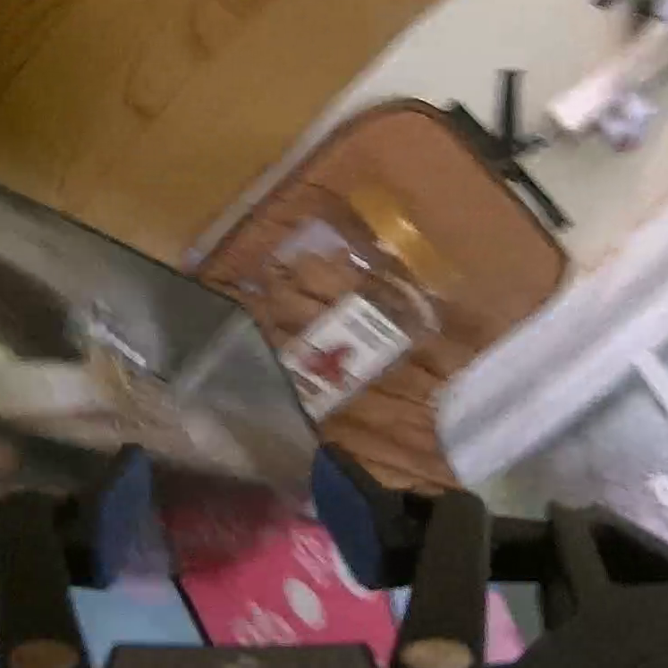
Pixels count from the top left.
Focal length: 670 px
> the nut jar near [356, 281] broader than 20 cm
No
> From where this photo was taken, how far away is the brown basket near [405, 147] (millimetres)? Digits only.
438
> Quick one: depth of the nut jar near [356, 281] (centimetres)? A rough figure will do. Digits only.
38
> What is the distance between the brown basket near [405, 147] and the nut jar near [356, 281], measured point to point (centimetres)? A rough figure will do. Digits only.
12
